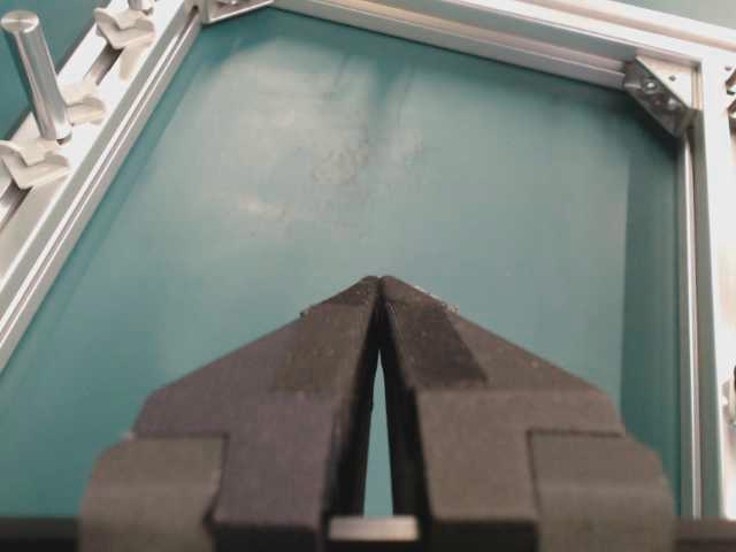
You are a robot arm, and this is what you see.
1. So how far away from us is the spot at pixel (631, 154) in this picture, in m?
0.348 meters
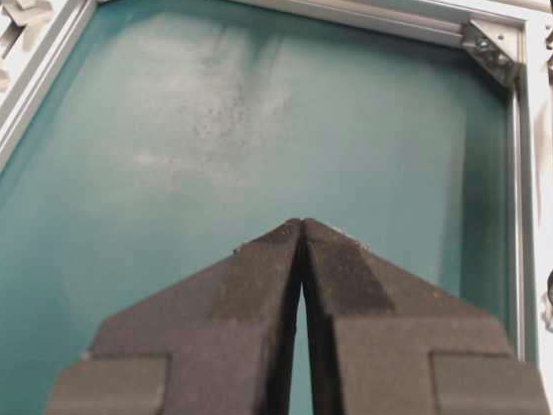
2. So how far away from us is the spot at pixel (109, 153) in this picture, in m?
0.308 meters
